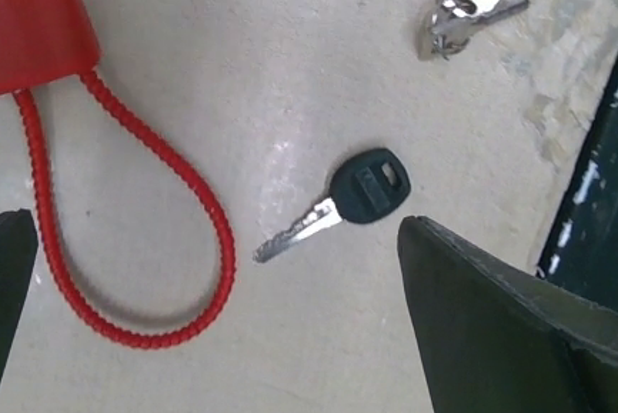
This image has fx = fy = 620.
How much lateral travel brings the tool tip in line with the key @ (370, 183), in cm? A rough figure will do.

Right by 5 cm.

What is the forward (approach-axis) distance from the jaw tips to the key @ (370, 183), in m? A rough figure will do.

Approx. 0.05 m.

